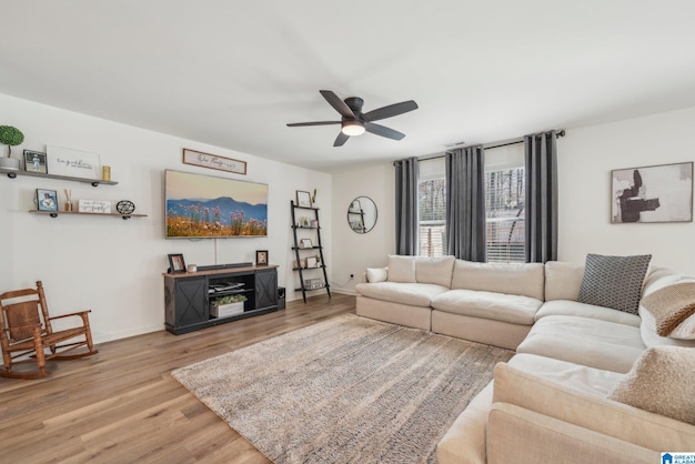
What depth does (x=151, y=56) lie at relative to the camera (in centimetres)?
206

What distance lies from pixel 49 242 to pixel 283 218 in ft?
9.71

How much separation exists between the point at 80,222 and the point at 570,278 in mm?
5336

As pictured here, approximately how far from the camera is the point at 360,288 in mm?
4099

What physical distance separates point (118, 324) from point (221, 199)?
194 cm

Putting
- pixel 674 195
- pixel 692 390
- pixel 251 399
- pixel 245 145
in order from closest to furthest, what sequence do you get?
pixel 692 390 < pixel 251 399 < pixel 674 195 < pixel 245 145

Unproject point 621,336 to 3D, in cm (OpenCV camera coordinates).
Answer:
(194, 74, 202)

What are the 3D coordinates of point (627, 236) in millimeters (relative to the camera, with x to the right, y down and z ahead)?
(3193, 57, 3247)

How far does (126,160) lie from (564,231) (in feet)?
17.9

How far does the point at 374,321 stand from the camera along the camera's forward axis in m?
3.93

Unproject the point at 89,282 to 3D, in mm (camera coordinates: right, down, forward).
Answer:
(-2804, 549, 3102)

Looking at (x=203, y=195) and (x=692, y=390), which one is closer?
(x=692, y=390)

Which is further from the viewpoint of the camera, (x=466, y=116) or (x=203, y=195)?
(x=203, y=195)

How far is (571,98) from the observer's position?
2.71 meters

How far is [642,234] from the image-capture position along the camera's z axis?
3.17 m

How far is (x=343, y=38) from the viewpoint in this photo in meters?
1.87

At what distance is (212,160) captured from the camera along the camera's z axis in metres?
4.15

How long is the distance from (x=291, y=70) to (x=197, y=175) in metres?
2.34

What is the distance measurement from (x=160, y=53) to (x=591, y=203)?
461 cm

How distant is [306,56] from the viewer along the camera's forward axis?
2.05m

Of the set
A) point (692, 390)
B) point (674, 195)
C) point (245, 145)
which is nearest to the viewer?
point (692, 390)

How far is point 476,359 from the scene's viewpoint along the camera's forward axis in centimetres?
272

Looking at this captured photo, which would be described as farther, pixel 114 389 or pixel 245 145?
pixel 245 145
